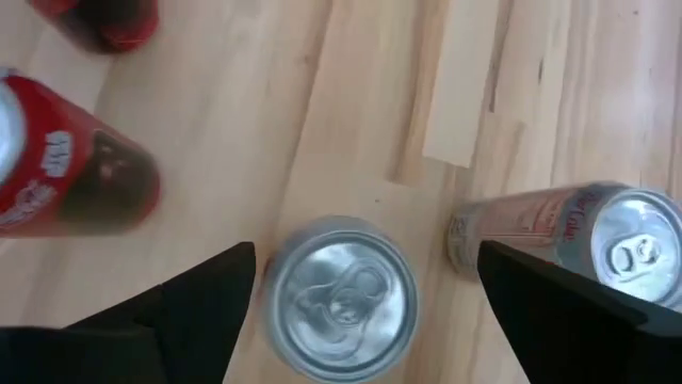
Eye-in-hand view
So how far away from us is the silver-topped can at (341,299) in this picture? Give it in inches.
4.8

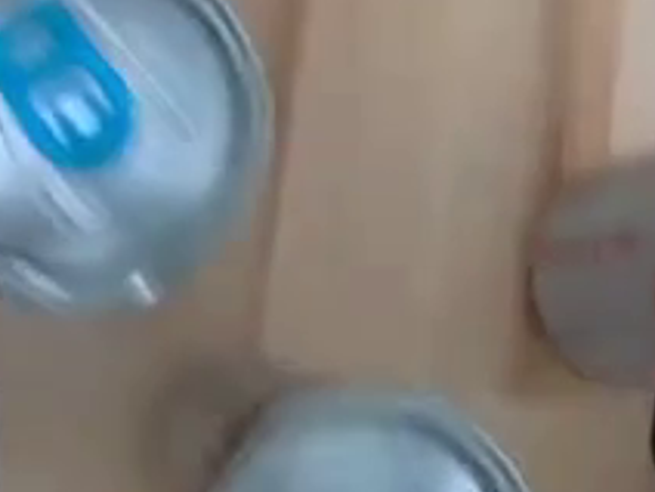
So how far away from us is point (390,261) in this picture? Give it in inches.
11.0

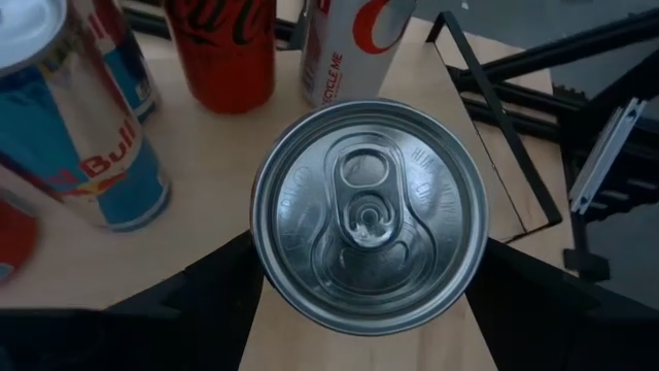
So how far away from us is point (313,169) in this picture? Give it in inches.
3.3

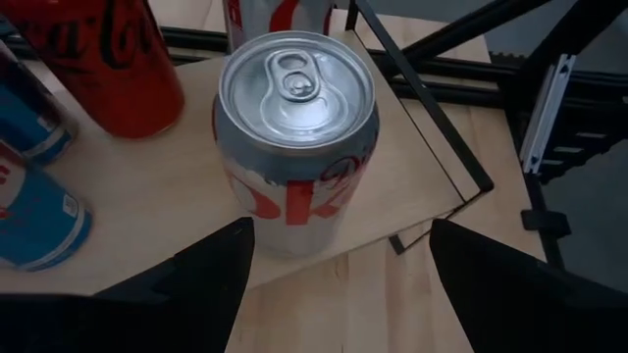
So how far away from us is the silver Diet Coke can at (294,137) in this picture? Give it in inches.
3.9

